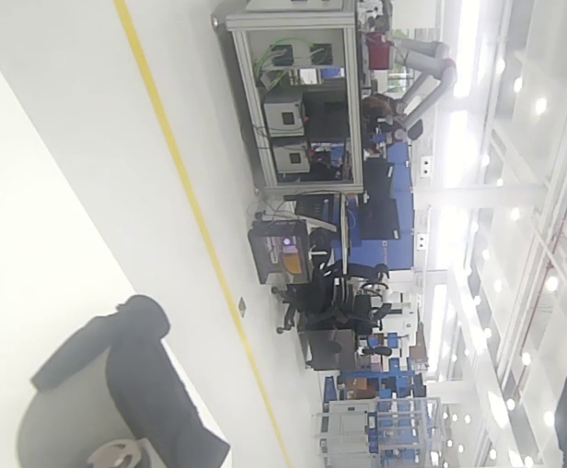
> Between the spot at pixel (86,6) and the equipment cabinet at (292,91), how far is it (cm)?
Around 157.7 cm
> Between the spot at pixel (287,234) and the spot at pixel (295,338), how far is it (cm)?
Around 147.4 cm
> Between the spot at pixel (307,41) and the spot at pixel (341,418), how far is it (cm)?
Around 436.8 cm
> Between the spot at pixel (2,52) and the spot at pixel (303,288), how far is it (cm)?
Around 300.7 cm
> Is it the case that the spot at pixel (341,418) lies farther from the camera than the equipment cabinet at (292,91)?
Yes
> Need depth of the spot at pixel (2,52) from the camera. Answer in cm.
Around 150.6 cm
